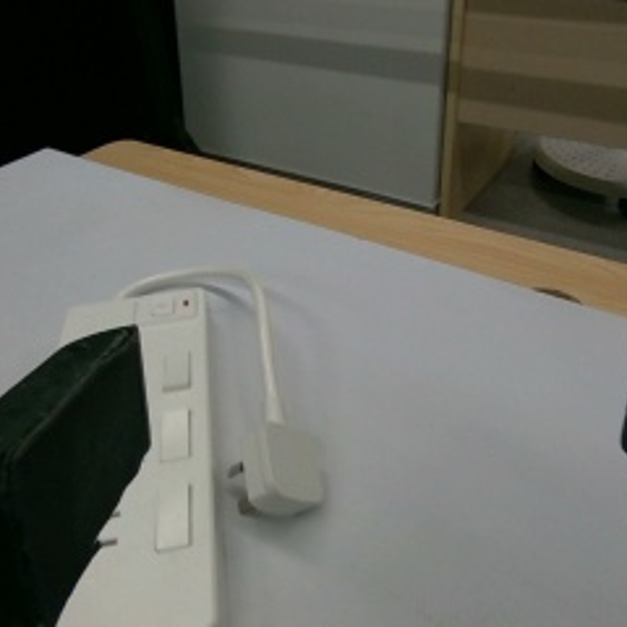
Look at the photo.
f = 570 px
- How much is the width of the plug near (280, 466)?
- 41 millimetres.
- How far back from the lens is the plug near (280, 466)?
- 242 millimetres.
